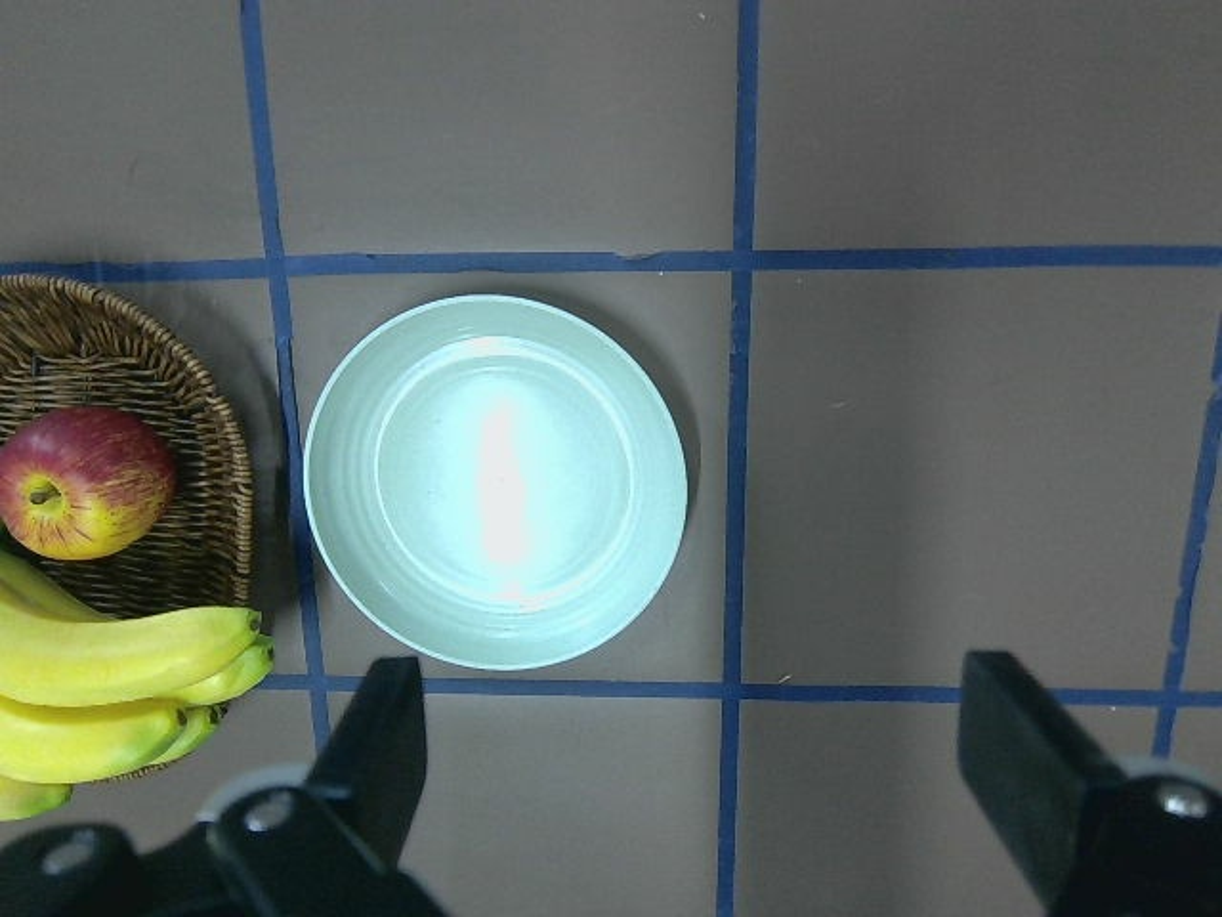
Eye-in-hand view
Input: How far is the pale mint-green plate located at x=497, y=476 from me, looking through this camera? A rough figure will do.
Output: 0.47 meters
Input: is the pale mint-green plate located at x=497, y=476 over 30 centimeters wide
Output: no
